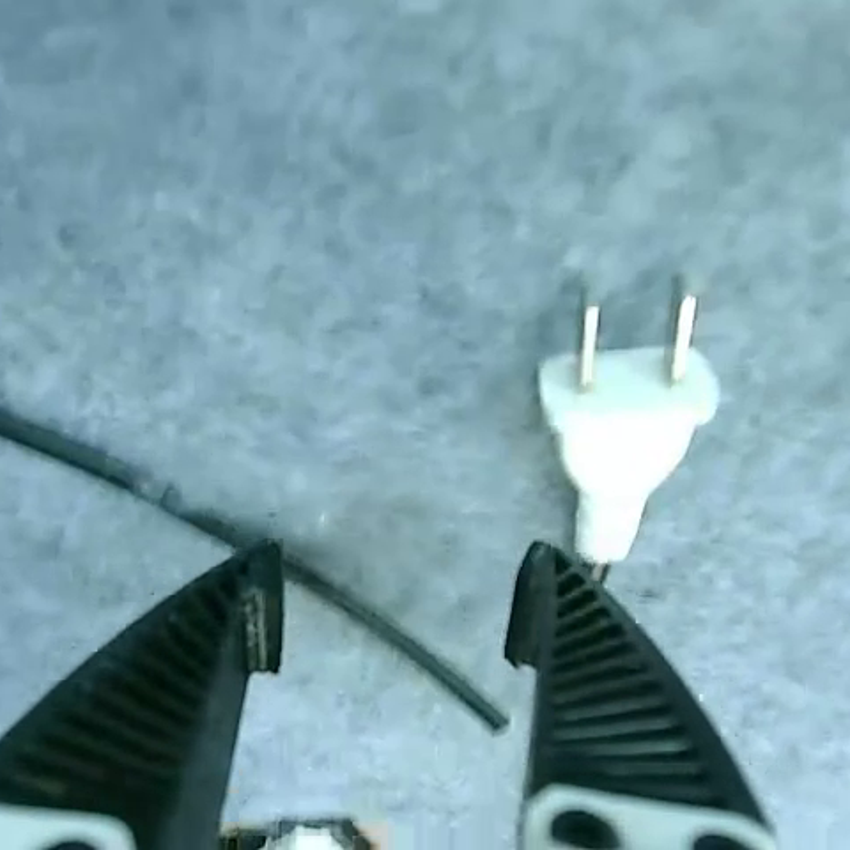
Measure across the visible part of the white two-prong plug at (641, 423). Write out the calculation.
Actual size ≈ 2.4 cm
Edge pixels: (556, 444), (717, 405)
Size in pixels = √((717 - 556)² + (444 - 405)²) = 166 px
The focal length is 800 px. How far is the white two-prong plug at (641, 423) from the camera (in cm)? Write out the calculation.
Depth = focal length · actual size / size in pixels = 800 · 2.4 / 166 = 11.6 cm
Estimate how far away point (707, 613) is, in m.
0.158
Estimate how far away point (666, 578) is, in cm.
15.2
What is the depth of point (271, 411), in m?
0.134
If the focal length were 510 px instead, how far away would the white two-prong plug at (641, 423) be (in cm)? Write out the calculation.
Depth = focal length · actual size / size in pixels = 510 · 2.4 / 166 = 7.4 cm
